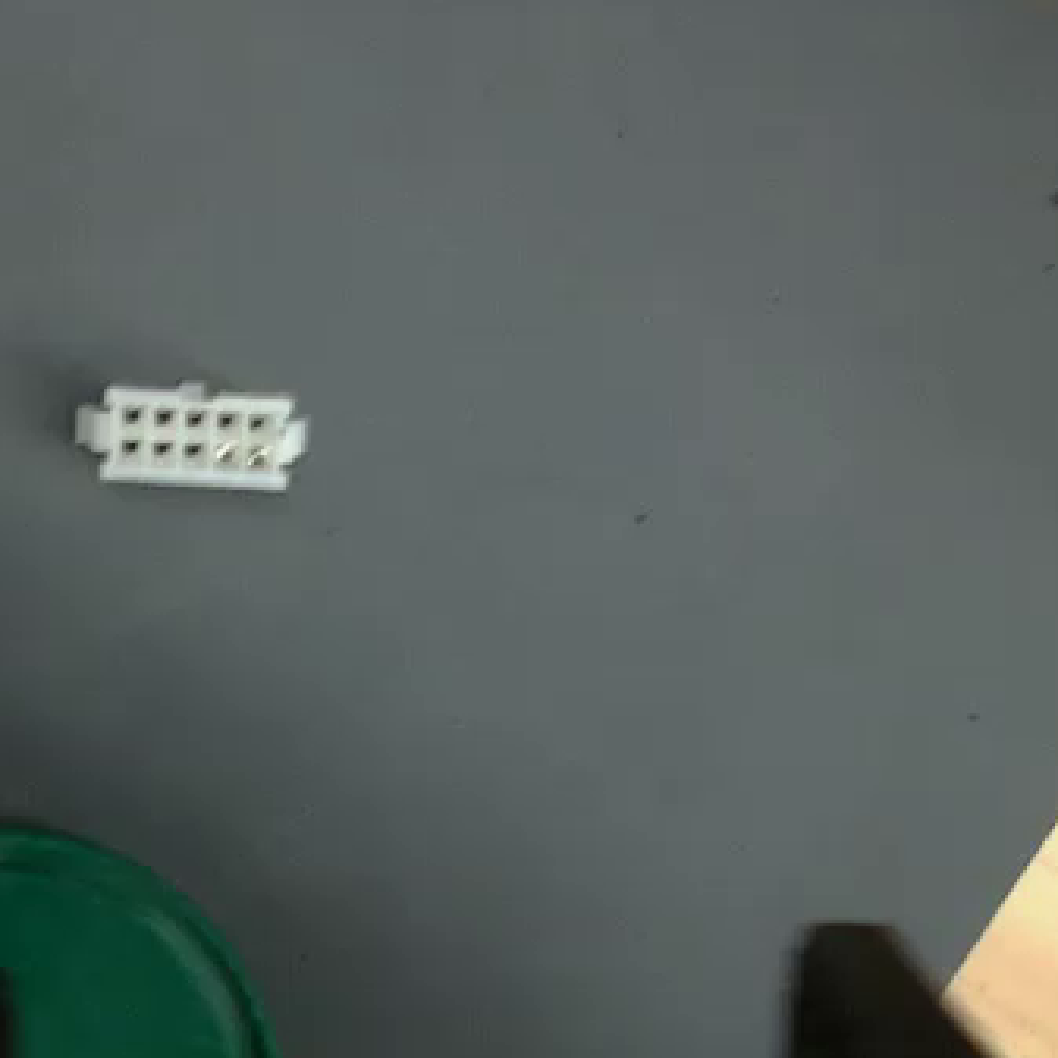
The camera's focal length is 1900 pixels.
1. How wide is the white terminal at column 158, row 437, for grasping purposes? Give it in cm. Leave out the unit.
1.3
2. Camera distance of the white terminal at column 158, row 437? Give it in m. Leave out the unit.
0.247
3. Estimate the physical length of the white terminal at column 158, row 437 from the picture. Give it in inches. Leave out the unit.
1.2
